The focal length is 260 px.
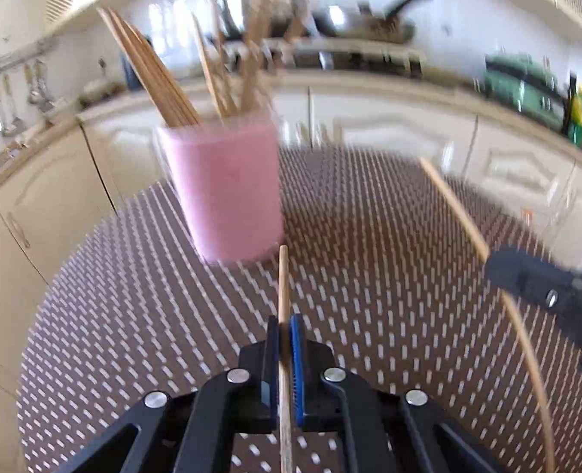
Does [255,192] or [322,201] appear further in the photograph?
[322,201]

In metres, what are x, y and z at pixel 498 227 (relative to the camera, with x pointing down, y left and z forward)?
(-0.017, -0.244, 0.242)

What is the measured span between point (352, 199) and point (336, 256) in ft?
0.29

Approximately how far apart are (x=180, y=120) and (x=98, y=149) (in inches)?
34.73

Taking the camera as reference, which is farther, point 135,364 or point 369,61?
point 369,61

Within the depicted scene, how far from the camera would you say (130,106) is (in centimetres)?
61.9

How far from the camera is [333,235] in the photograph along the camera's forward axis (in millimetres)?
234

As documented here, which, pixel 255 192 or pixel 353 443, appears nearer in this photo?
pixel 353 443

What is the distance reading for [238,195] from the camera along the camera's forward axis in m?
0.17

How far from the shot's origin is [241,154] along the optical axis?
0.504ft

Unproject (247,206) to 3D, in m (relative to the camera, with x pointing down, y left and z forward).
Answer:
(-0.021, 0.030, 0.180)

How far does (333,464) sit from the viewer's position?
0.322ft

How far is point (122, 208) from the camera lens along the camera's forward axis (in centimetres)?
28.6

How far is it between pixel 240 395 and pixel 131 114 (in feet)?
2.79

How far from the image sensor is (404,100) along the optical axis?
49.5 centimetres

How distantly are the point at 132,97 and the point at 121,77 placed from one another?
84.8cm

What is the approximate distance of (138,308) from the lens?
0.18 meters

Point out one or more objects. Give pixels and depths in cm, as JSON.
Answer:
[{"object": "brown polka-dot tablecloth", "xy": [365, 270], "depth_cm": 20.2}, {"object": "thin wooden chopstick", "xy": [284, 295], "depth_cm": 13.8}]
